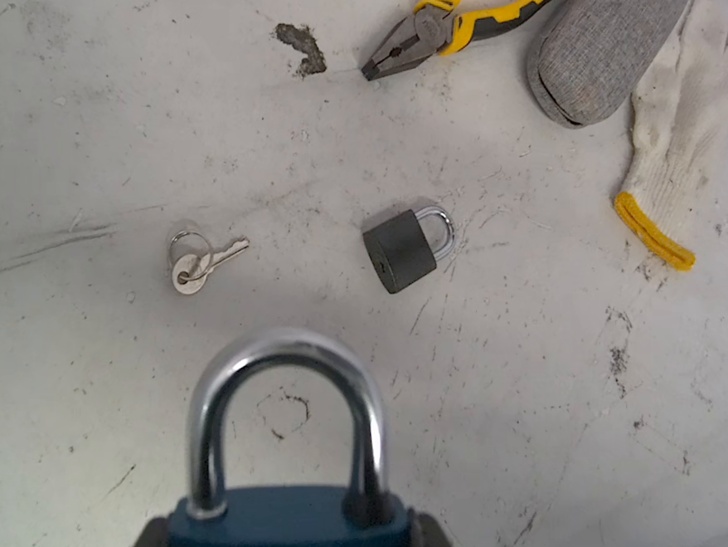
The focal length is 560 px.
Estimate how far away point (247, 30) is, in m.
0.279
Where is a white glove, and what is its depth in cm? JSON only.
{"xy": [697, 87], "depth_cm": 38.9}
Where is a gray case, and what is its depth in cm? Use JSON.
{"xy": [592, 52], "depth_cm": 32.2}
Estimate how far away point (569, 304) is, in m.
0.328
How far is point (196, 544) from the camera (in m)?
0.081
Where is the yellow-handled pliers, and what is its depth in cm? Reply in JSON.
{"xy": [437, 31], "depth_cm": 30.5}
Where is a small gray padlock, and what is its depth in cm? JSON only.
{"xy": [404, 260], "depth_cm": 27.6}
